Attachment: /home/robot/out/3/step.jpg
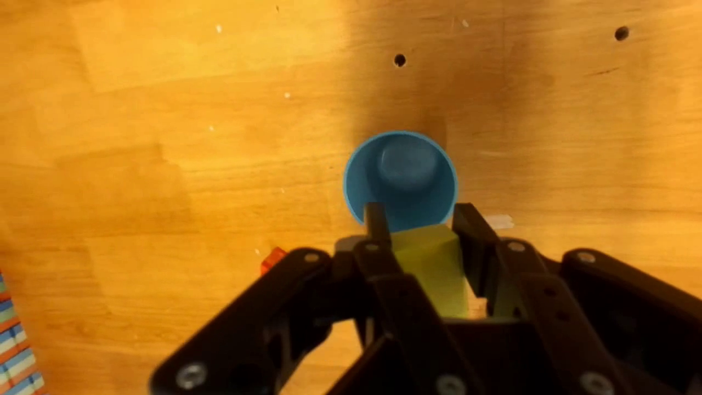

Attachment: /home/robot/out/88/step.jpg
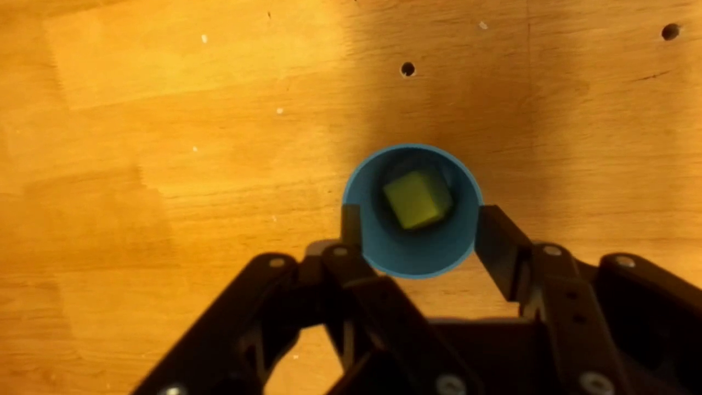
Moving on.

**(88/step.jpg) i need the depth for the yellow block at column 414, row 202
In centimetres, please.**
28.0 cm.

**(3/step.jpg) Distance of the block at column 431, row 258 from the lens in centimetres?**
Around 15.0 cm.

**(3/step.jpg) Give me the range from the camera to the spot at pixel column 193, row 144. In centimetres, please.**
It's roughly 39.3 cm from the lens.

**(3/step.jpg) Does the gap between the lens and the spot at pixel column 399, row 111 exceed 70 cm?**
No.

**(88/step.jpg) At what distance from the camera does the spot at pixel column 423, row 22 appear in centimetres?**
Roughly 27.4 cm from the viewpoint.

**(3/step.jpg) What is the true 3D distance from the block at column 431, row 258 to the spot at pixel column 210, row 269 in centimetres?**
Just about 33.9 cm.

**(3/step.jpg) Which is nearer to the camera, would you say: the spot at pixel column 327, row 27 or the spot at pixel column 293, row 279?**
Should be the spot at pixel column 293, row 279.

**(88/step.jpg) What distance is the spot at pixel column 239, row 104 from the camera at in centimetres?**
The camera is 32.1 cm from the spot at pixel column 239, row 104.

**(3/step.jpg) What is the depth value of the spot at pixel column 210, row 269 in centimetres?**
Around 43.2 cm.

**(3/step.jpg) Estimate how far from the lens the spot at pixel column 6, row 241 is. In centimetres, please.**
It's roughly 49.5 cm from the lens.

